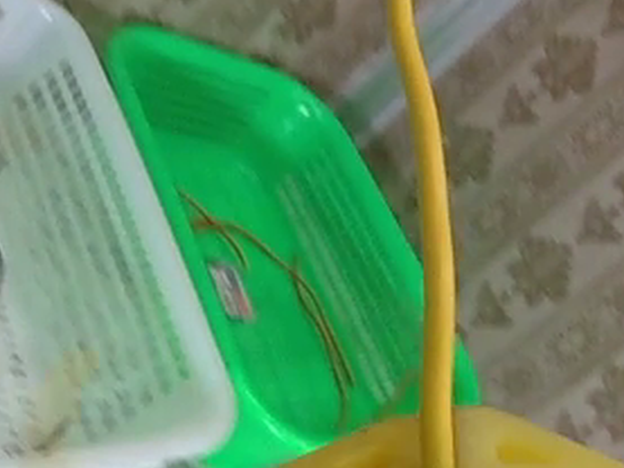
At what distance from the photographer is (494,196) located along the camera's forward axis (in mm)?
846

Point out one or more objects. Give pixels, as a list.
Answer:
- thin yellow wire (431, 273)

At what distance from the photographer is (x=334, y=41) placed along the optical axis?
0.848 metres

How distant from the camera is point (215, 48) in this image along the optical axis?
0.774m

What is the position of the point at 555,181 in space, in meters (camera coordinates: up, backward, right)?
(0.049, -0.803, 0.228)

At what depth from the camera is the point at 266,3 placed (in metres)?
0.763

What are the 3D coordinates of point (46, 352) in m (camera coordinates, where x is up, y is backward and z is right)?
(-0.070, -0.571, -0.159)

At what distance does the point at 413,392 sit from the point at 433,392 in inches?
26.21

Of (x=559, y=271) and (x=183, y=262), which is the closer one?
(x=183, y=262)

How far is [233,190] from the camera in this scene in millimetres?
829

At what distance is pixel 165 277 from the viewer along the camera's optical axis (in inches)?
21.38

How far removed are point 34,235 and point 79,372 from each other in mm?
102

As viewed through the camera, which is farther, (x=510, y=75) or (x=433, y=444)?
(x=510, y=75)

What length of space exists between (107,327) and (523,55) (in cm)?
48.5

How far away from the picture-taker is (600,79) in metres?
0.779

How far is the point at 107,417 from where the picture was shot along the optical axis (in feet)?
1.774

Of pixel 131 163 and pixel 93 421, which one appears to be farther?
pixel 131 163

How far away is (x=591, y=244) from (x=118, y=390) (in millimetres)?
441
